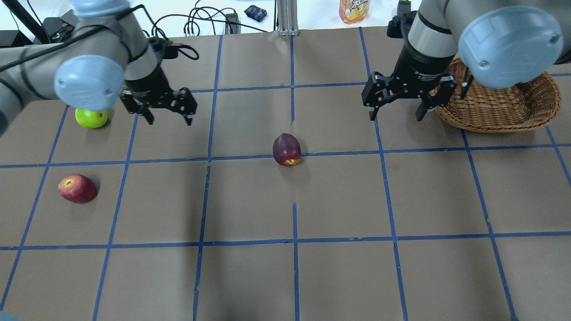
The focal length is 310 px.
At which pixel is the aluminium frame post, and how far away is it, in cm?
(287, 10), 97.3 cm
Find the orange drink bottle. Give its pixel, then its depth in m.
(350, 11), 1.144 m
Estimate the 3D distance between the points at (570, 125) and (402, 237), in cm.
59.0
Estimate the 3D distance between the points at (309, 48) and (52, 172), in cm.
87.2
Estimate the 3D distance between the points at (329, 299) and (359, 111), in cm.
53.2
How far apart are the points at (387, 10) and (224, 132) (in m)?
0.811
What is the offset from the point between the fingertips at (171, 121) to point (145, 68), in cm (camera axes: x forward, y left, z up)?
-17.4, -1.8, 7.1
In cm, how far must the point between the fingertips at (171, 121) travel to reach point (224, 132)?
22.3
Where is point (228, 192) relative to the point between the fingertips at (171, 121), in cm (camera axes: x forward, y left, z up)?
12.4, -10.8, -17.8
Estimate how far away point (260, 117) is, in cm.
94.4
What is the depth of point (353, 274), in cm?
74.4
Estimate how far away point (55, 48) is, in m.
0.412
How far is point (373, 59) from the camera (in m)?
1.006
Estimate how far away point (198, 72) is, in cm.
103.3
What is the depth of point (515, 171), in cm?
83.0
